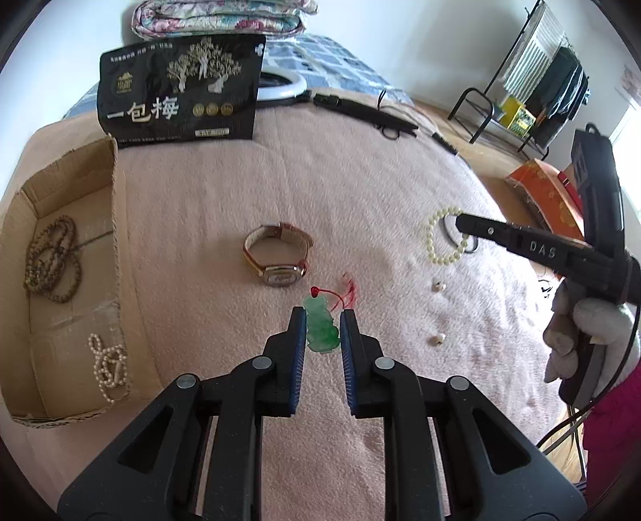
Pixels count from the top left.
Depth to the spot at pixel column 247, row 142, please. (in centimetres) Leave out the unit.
30.1

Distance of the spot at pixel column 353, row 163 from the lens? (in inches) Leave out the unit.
13.1

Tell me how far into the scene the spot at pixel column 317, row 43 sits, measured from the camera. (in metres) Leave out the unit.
0.875

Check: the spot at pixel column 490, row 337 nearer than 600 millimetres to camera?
Yes

